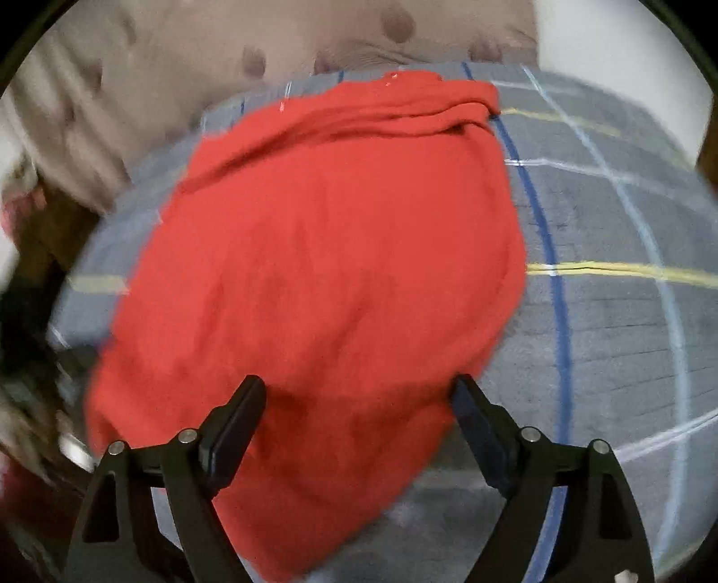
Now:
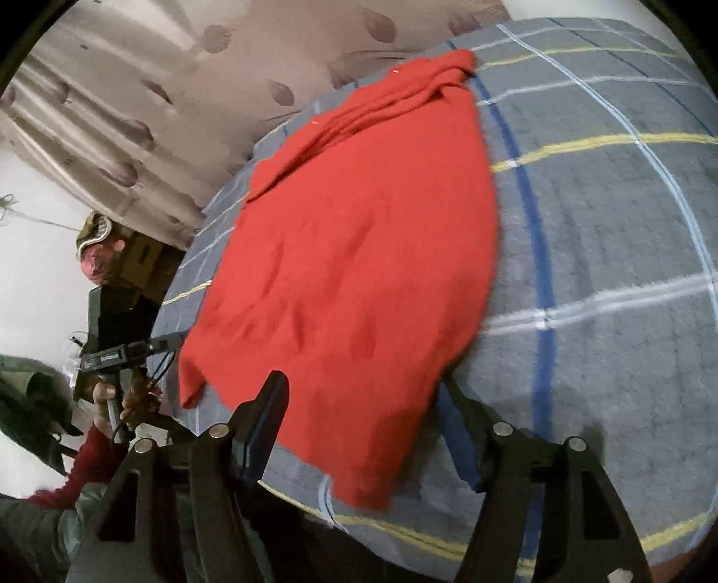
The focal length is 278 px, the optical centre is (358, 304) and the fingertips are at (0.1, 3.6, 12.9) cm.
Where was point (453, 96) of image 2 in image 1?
[478, 139]
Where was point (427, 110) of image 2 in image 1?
[442, 143]
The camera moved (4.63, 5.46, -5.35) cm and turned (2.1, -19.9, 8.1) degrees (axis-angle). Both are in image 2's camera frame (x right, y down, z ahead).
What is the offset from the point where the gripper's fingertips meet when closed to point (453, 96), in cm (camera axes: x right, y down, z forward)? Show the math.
In image 1: (478, 139)
Lens distortion: large, but it has little effect on this depth
Without the rotation = (478, 139) rotated by (-2.1, 19.9, -8.1) degrees = (581, 90)
Parallax in x = 581 − 453 = 128 px
Pixels from centre = 581 − 358 = 223 px
Depth = (focal length × move right − pixels from centre × move ahead) / parallax = (278 × 4.63 − 223 × (-5.35)) / 128 = (1287.14 − (-1193.05)) / 128 = 2480.19 / 128 = 19.4 cm
Right of the camera ≈ 9.0 cm
Down from the camera ≈ -19.6 cm
Offset = (right, down, depth) − fingertips = (9.0, -19.6, 19.4) − (0.1, 3.6, 12.9) = (8.9, -23.2, 6.5) cm
Between the fingers? no
